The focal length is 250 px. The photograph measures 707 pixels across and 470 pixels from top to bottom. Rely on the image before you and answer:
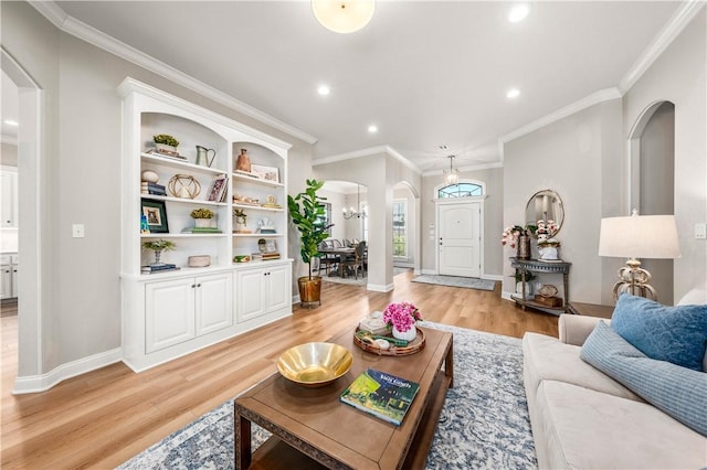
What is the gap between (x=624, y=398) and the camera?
117 centimetres

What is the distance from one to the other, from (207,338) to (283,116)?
3117 millimetres

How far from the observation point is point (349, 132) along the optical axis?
4.41 metres

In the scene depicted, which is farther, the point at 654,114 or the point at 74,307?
the point at 654,114

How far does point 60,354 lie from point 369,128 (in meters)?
4.41

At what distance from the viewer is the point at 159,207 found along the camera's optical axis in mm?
2576

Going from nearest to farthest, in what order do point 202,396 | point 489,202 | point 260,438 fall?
point 260,438
point 202,396
point 489,202

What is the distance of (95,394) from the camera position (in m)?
1.90

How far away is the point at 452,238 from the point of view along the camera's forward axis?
682cm

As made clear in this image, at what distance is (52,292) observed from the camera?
6.70 feet

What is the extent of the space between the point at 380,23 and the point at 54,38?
2.65 m

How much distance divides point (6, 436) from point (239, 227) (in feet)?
7.76

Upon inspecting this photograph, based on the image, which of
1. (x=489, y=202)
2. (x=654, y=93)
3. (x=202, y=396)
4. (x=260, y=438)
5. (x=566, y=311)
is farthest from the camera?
(x=489, y=202)

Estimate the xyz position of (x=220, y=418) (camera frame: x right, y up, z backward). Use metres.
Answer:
(-0.87, -1.20, -1.64)

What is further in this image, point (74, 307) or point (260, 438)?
point (74, 307)

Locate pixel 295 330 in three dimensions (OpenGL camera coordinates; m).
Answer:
(-0.72, -1.18, -3.12)

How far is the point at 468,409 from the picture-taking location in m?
1.73

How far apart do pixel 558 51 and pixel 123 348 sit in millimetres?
5026

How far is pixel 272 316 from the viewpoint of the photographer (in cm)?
341

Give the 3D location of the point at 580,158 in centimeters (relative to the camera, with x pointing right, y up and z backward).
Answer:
(313, 106, -348)

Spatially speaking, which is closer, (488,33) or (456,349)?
(488,33)

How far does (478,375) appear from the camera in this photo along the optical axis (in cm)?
213

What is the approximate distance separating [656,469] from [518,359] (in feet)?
5.68
